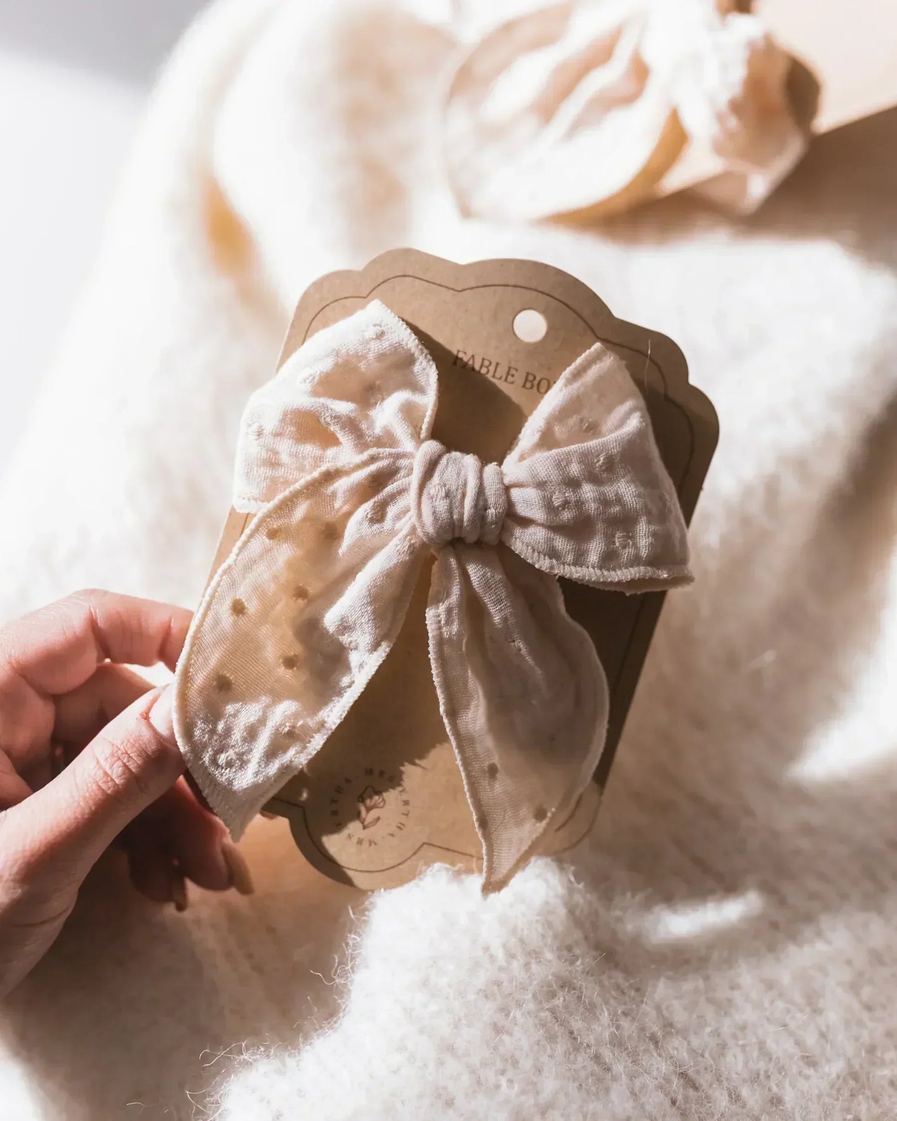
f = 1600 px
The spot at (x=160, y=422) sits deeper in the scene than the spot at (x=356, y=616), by 10 cm.
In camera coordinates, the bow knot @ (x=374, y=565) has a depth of 31 cm.
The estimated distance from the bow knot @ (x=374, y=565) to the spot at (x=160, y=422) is 12 cm.
